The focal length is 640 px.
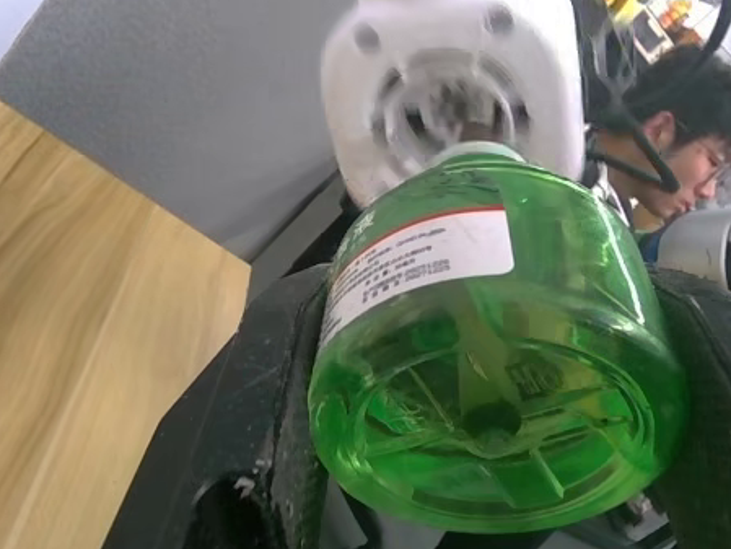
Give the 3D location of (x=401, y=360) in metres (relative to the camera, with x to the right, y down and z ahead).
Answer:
(0.004, 0.009, 0.068)

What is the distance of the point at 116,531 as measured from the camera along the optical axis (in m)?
0.06

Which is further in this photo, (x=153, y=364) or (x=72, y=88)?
(x=72, y=88)

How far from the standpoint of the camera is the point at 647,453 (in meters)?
0.07

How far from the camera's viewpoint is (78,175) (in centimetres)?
53.5

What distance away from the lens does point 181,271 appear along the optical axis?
1.788 ft

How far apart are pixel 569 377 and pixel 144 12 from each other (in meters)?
0.75

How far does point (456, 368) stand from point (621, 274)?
0.86 inches

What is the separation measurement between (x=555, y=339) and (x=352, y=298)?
0.02 meters

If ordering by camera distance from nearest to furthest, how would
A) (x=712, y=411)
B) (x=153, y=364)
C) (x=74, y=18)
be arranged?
(x=712, y=411), (x=153, y=364), (x=74, y=18)

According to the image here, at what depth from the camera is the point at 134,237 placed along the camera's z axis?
20.92 inches

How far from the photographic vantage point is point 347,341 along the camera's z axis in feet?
0.22

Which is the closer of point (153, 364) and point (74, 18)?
point (153, 364)

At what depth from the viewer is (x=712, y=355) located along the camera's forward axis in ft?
0.21

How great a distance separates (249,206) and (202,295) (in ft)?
1.44

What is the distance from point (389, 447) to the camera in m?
0.08

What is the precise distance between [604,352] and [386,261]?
25 millimetres

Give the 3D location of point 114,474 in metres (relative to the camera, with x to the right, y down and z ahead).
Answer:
(-0.136, 0.109, 0.373)

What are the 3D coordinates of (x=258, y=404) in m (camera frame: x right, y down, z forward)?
(-0.010, 0.012, 0.065)

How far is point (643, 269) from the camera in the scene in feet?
0.26

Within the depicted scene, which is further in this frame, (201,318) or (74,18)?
(74,18)

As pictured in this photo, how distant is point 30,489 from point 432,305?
0.34 meters

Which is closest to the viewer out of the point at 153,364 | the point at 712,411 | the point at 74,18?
the point at 712,411
